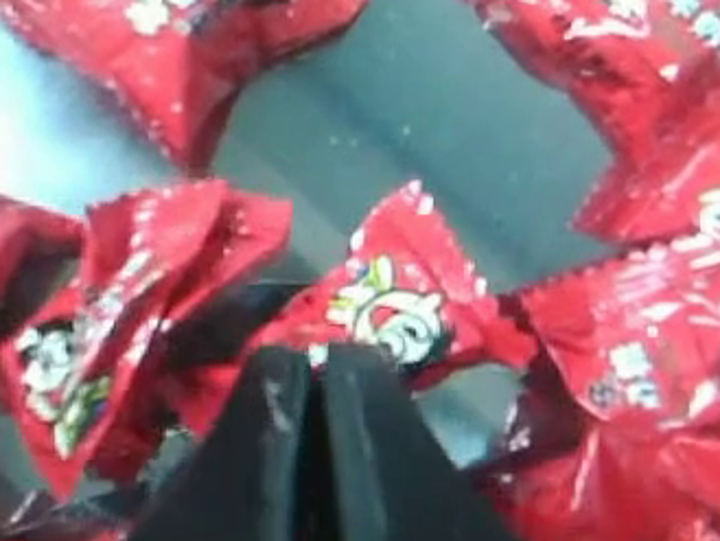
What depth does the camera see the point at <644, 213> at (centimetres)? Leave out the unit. 14.5
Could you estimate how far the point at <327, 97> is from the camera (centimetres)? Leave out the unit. 14.9
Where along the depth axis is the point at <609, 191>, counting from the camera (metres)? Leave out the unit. 0.150
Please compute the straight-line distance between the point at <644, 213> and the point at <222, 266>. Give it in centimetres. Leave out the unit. 5.7
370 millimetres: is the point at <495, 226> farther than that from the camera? Nope
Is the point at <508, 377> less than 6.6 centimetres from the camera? Nope
